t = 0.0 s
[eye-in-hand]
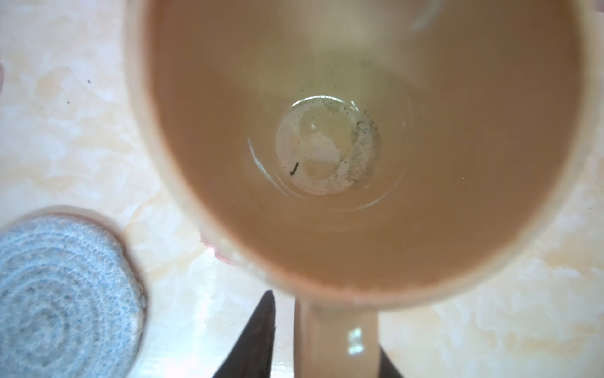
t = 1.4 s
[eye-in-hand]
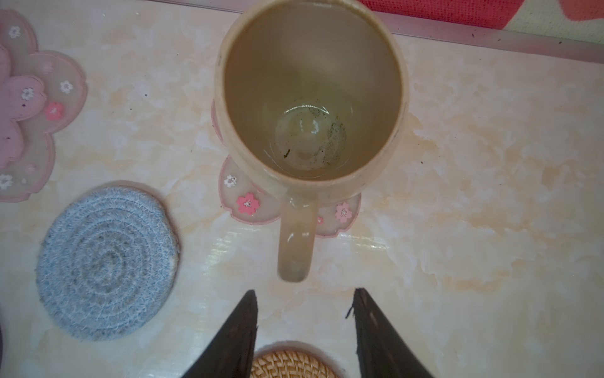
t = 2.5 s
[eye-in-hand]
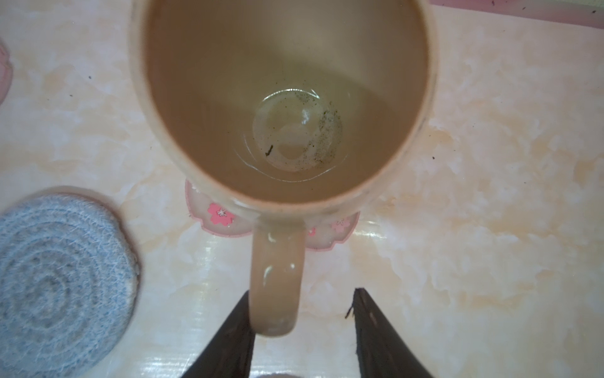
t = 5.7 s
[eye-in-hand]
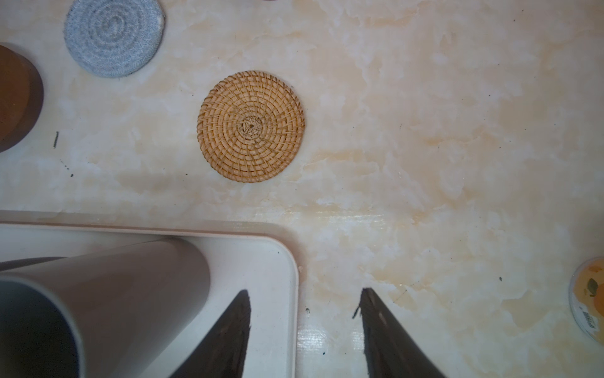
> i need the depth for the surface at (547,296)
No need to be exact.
8 in
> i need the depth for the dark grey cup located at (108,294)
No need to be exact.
4 in
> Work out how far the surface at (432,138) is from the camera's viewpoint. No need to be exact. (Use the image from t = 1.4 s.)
7 in
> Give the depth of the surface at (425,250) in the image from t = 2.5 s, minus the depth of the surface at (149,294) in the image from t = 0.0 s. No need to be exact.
1 in
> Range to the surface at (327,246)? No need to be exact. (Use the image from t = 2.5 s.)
6 in
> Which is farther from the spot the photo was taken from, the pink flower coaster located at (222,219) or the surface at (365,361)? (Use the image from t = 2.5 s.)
The pink flower coaster located at (222,219)
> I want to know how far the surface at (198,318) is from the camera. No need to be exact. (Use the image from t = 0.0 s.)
5 in
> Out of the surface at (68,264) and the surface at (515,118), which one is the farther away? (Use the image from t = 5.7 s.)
The surface at (515,118)
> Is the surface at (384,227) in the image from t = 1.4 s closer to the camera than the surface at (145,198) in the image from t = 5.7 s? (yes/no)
Yes
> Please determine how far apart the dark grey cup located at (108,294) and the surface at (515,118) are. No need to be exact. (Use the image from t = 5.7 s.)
14 in
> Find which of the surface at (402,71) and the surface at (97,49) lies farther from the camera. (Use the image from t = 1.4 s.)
The surface at (97,49)
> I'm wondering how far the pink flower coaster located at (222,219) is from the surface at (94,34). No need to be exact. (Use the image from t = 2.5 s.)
6 in
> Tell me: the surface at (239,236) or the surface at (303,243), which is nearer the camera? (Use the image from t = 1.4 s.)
The surface at (303,243)
